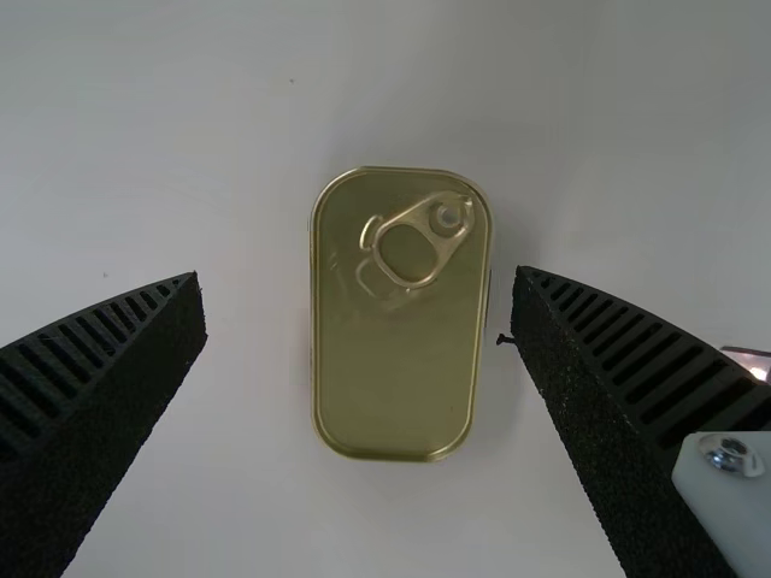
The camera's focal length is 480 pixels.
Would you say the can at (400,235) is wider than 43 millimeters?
Yes.

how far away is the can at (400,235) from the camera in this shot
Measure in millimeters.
Close to 152 millimeters.

